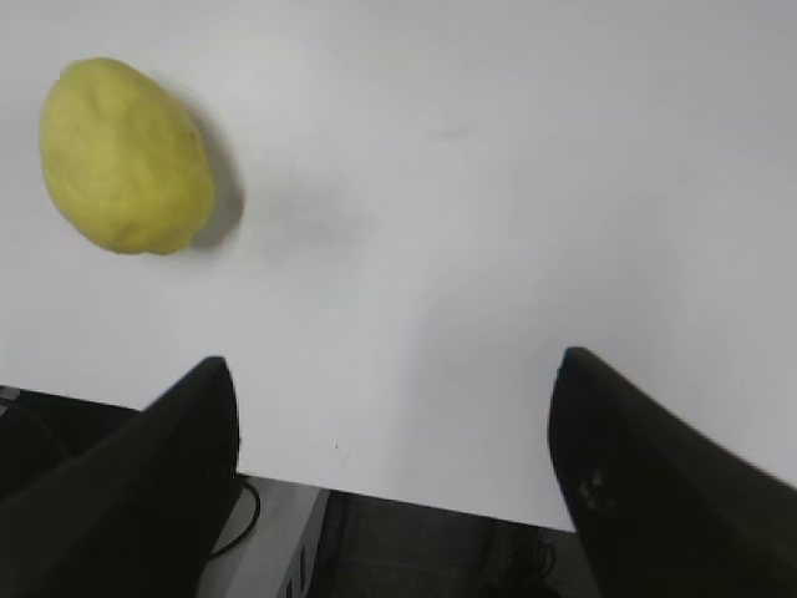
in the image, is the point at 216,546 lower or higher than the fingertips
lower
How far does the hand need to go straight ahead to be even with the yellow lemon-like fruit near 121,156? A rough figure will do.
around 11 centimetres
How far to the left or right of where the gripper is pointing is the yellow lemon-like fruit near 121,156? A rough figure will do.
9 centimetres left
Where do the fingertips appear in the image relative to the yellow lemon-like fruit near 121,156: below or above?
below
